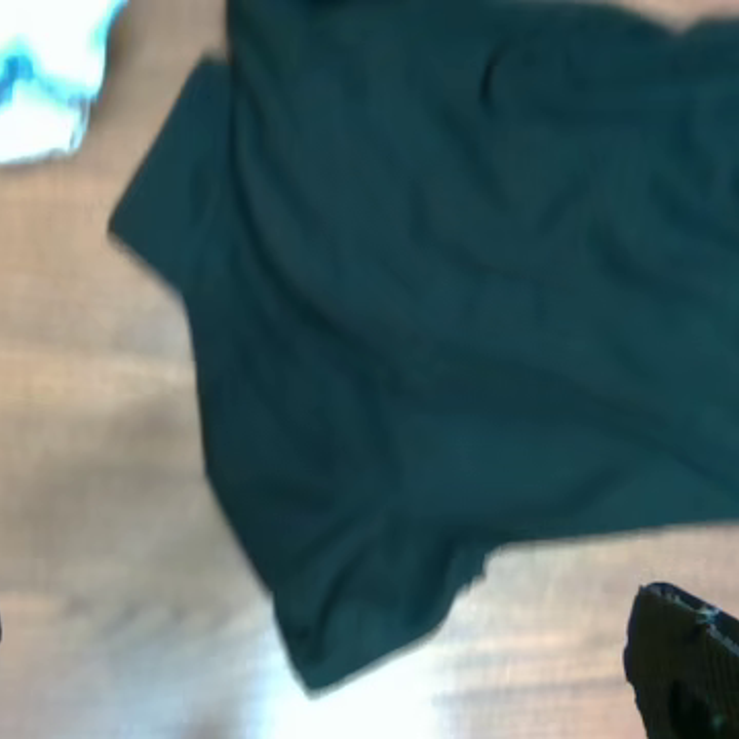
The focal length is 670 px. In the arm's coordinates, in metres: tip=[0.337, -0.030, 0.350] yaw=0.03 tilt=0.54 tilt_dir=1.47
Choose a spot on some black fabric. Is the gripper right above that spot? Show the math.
Black fabric: pixel (532, 228)
Where the gripper would land: (268, 461)
Error right in the image: about 0.183 m
Error up in the image: about 0.167 m
Image right, in the arm's axes = (cos(yaw), sin(yaw)) = (cos(0.03), sin(0.03)) = (1.000, 0.030)
Image up, in the arm's axes = (-sin(yaw), cos(yaw)) = (-0.030, 1.000)
Move = error right * image right + error up * image up = 0.183 * (1.000, 0.030) + 0.167 * (-0.030, 1.000) = (0.178, 0.172) m
Goal = tip + move = (0.337, -0.030) + (0.178, 0.172) = (0.515, 0.142) m
Length of the move = sqrt(0.178^2 + 0.172^2) = 0.248 m
Lined up (within 0.02 m)? 0.248 >= 0.02, so no
